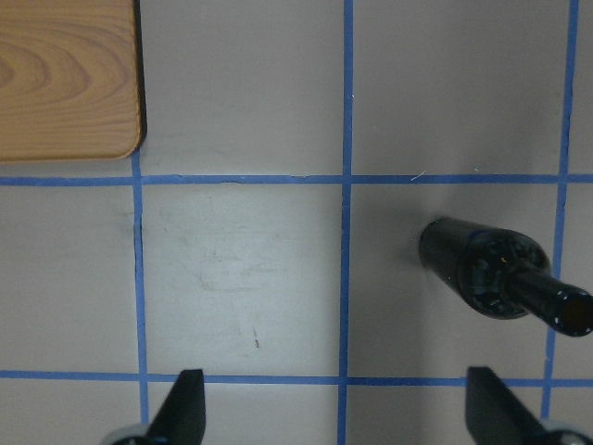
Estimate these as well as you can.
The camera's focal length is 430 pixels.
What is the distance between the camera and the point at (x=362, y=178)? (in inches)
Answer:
~19.1 in
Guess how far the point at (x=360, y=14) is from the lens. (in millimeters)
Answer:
~467 mm
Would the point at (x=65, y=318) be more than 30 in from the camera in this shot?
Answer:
no
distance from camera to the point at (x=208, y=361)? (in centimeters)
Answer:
~51.5 cm
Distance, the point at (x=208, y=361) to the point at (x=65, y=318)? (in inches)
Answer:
~7.1 in
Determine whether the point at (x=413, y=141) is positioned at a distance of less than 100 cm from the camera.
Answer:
yes
